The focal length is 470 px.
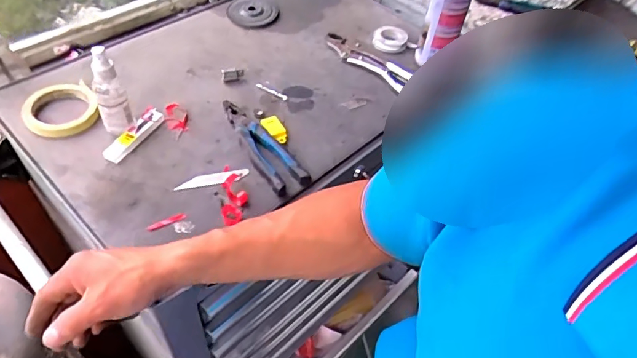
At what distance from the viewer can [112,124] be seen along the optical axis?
2.168ft

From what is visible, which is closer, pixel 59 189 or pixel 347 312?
pixel 59 189

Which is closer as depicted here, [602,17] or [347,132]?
[347,132]

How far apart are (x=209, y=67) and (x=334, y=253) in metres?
0.455

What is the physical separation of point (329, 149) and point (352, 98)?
117 mm

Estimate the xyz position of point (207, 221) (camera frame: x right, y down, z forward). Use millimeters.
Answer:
(-139, 53, 591)

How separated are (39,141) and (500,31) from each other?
1.037 meters

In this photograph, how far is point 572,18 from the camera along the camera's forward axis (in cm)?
121.8

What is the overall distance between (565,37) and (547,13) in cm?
7.7

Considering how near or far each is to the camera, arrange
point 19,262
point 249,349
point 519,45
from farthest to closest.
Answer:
point 519,45 > point 249,349 > point 19,262

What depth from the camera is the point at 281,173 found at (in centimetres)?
64.5

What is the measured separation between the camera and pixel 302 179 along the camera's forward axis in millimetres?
640

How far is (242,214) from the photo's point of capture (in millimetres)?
596

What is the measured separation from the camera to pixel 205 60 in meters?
0.797

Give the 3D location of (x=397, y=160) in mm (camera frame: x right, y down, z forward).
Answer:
(160, -38, 955)

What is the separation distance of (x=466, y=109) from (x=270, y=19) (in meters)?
0.561

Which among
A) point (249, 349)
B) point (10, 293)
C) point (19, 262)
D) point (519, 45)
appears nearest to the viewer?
point (19, 262)

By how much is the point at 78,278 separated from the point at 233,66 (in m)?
0.474

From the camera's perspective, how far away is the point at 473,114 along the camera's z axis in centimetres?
120.9

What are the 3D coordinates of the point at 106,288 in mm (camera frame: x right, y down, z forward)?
(-184, 96, 410)

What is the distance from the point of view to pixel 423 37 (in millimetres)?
788

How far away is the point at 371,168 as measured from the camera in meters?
0.725

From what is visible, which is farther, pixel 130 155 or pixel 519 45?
pixel 519 45
